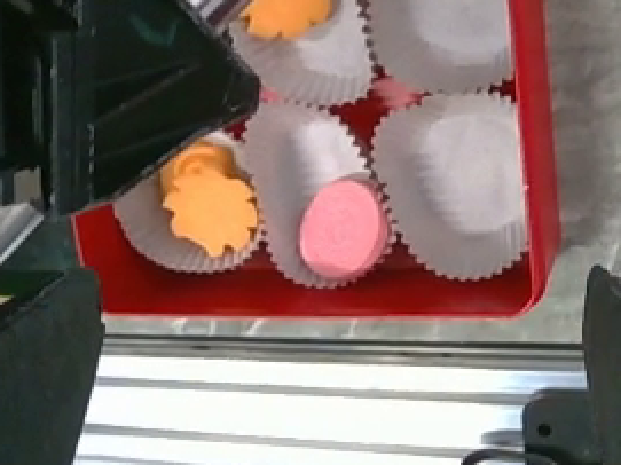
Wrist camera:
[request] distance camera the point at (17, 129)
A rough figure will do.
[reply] About 0.21m
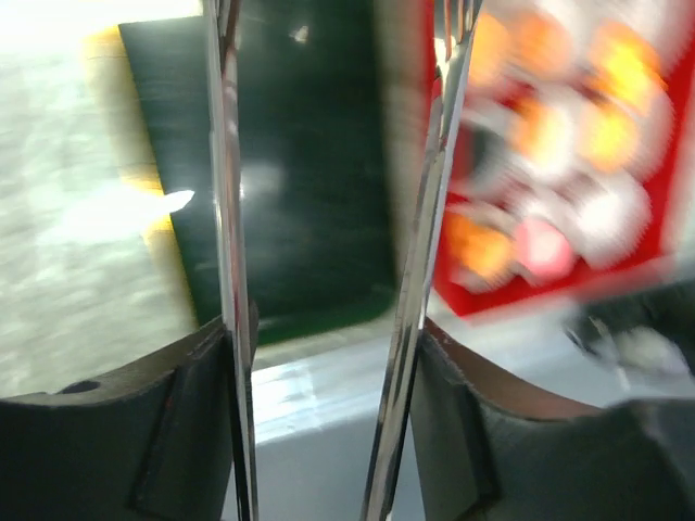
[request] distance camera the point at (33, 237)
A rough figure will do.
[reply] About 0.30m
